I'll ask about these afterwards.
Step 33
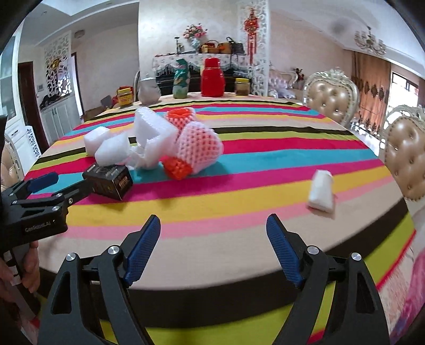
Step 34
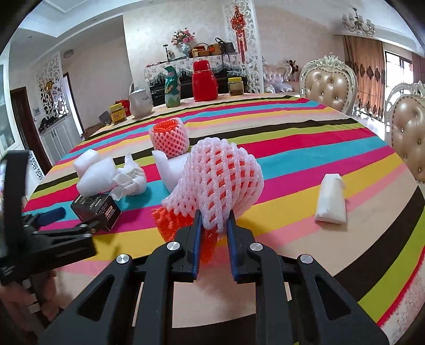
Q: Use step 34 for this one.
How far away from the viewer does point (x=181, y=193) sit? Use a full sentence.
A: The range from the camera to point (x=181, y=193) is 5.3 inches.
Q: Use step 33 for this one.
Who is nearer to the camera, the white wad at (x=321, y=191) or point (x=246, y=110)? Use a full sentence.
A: Comparing how far the white wad at (x=321, y=191) and point (x=246, y=110) are from the camera, the nearer is the white wad at (x=321, y=191).
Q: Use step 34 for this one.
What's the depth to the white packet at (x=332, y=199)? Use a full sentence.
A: The camera's distance to the white packet at (x=332, y=199) comes out to 6.3 inches.
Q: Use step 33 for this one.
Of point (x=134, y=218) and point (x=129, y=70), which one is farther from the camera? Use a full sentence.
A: Seen from the camera, of point (x=129, y=70) and point (x=134, y=218) the further one is point (x=129, y=70).
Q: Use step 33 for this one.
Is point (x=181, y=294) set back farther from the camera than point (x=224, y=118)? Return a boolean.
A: False
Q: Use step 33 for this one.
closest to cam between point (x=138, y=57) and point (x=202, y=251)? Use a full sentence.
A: Between point (x=138, y=57) and point (x=202, y=251), the one closer to the camera is point (x=202, y=251).
